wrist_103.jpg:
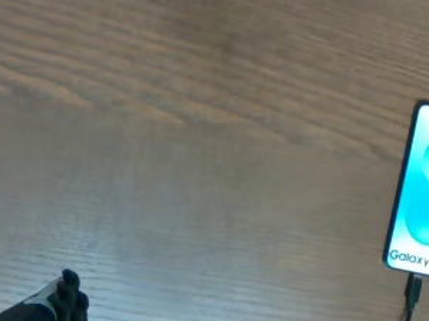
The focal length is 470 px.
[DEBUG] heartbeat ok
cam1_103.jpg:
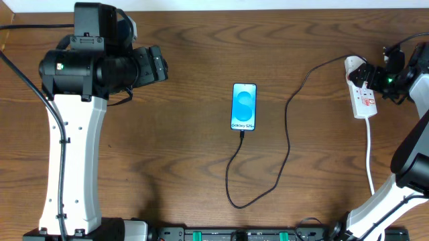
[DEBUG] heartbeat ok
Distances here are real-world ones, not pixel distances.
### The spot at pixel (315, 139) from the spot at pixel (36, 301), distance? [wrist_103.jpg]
13.6 inches

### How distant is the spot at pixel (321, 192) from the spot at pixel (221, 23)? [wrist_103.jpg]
6.7 inches

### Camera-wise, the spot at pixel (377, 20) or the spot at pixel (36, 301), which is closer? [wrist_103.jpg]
the spot at pixel (36, 301)

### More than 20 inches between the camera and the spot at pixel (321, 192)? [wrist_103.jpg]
no

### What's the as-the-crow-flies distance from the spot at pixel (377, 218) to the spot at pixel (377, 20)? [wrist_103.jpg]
7.3 inches

